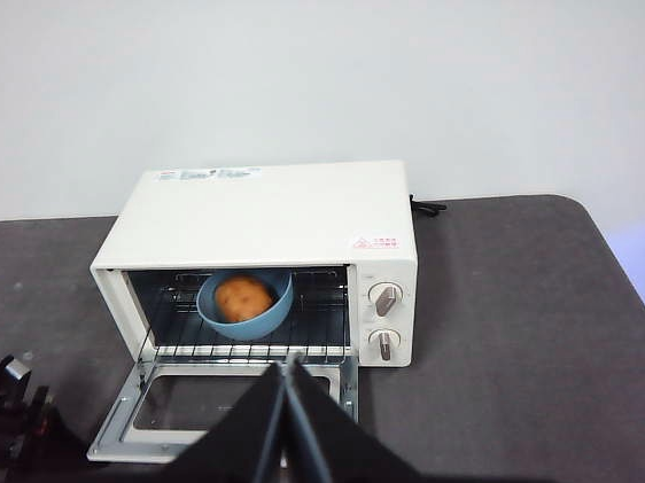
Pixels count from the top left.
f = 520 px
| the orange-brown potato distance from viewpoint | 602 mm |
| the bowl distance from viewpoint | 624 mm |
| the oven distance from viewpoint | 622 mm |
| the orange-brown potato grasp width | 63 mm |
